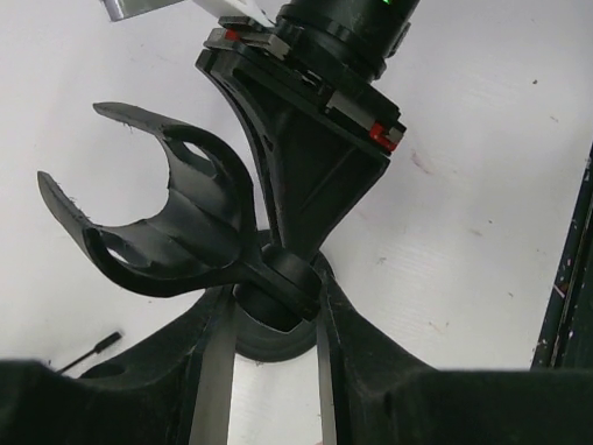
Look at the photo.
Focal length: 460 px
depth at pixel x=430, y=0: 18.1 inches
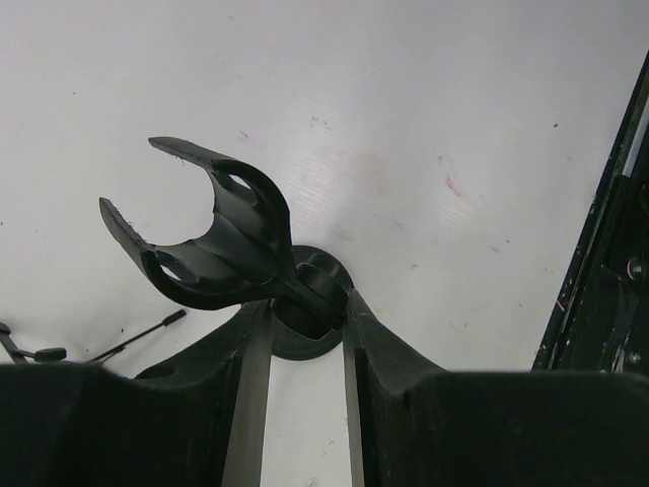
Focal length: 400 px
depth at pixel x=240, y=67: 17.1 inches
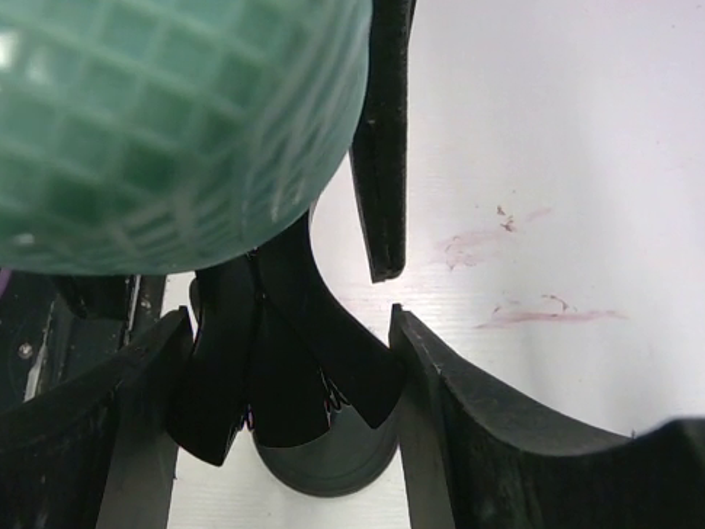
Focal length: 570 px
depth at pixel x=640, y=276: 18.2 inches
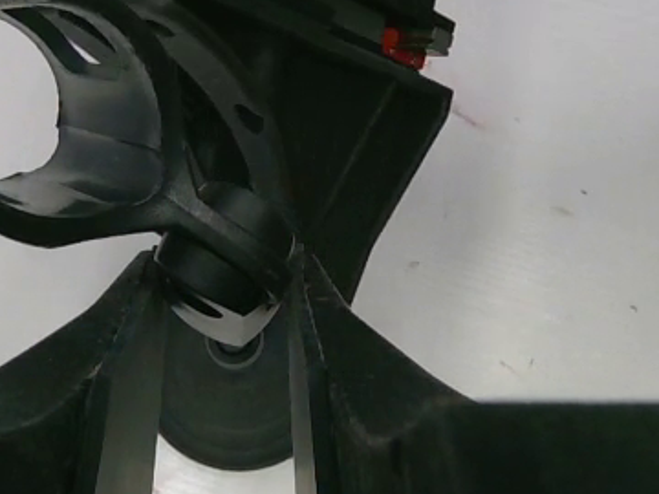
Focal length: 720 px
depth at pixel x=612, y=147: 17.4 inches
